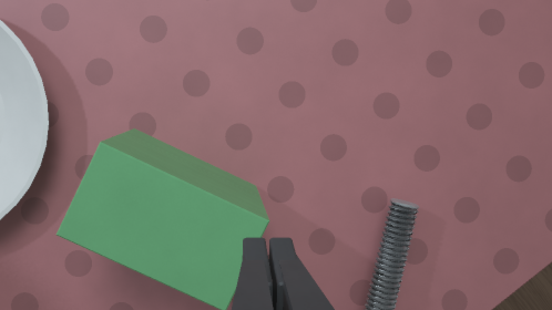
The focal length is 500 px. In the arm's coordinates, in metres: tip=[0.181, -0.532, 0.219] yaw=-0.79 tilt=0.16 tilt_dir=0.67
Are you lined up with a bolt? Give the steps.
Bolt: at (387, 282)
Spot straight below the gripper: (238, 160)
Offset right in the picture ≈ 0.099 m
Offset up in the picture ≈ -0.078 m
Picture right, in the arm's axes = (cos(yaw), sin(yaw)) = (cos(-0.79), sin(-0.79)) = (0.704, -0.710)
Picture up, in the arm's axes = (-sin(yaw), cos(yaw)) = (0.710, 0.704)
Move = offset right × picture right + offset up × picture up = 0.099 × (0.704, -0.710) + (-0.078) × (0.710, 0.704) = (0.014, -0.125) m
Goal = tip + move = (0.181, -0.532) + (0.014, -0.125) = (0.195, -0.657) m
Length of the move = √(0.014² + (-0.125)²) = 0.126 m
Lined up (within 0.02 m)? 0.126 ≥ 0.02, so no
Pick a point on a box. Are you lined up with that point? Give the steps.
Box: at (165, 216)
Spot straight below the gripper: (238, 160)
Offset right in the picture ≈ -0.039 m
Offset up in the picture ≈ -0.015 m
Picture right, in the arm's axes = (cos(yaw), sin(yaw)) = (cos(-0.79), sin(-0.79)) = (0.704, -0.710)
Picture up, in the arm's axes = (-sin(yaw), cos(yaw)) = (0.710, 0.704)
Move = offset right × picture right + offset up × picture up = -0.039 × (0.704, -0.710) + (-0.015) × (0.710, 0.704) = (-0.038, 0.017) m
Goal = tip + move = (0.181, -0.532) + (-0.038, 0.017) = (0.143, -0.515) m
Length of the move = √((-0.038)² + 0.017²) = 0.042 m
Lined up (within 0.02 m)? 0.042 ≥ 0.02, so no
